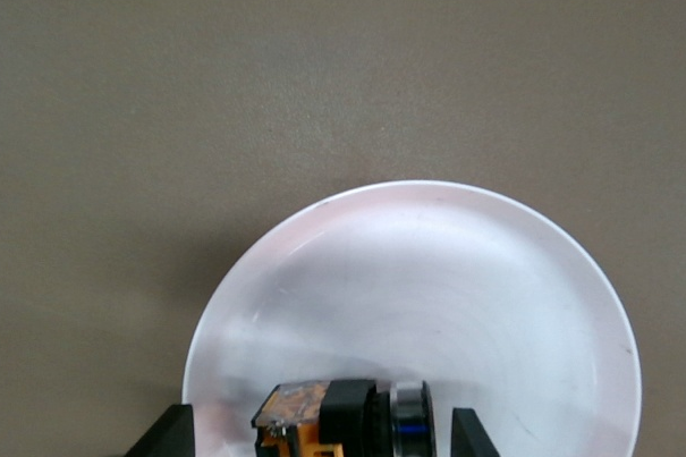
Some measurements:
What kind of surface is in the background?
It is a plain, brownish surface.

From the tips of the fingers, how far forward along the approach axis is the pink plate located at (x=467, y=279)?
Still 2.7 cm.

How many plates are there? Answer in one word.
One

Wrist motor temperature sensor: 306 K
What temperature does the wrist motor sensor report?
306 K

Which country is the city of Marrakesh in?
Morocco

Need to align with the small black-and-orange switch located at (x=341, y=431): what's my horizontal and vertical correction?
It needs 0.6 cm right and 0.3 cm down.

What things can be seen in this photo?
A pale round plate, a small black and orange device, and the dark tips of a gripper are in view.

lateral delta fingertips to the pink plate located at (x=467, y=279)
For the pink plate located at (x=467, y=279): 5.8 cm right.

